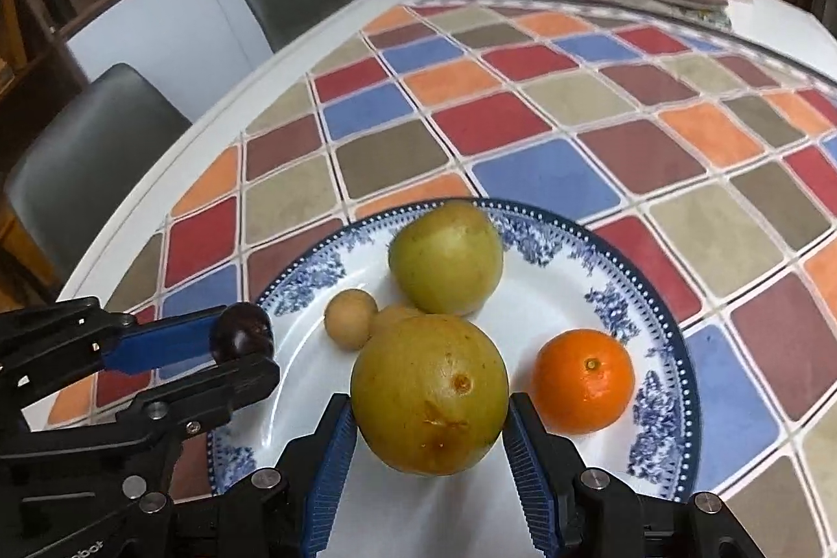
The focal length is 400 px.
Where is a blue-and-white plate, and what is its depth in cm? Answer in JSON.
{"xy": [670, 368], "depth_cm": 14.2}
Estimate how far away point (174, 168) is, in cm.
34.0
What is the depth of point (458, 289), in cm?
16.0
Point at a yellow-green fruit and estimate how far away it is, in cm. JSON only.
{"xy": [447, 258], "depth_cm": 15.5}
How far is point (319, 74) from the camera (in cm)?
37.1
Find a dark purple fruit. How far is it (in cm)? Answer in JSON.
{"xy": [242, 339], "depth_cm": 13.9}
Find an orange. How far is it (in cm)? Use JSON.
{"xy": [584, 381], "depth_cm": 12.9}
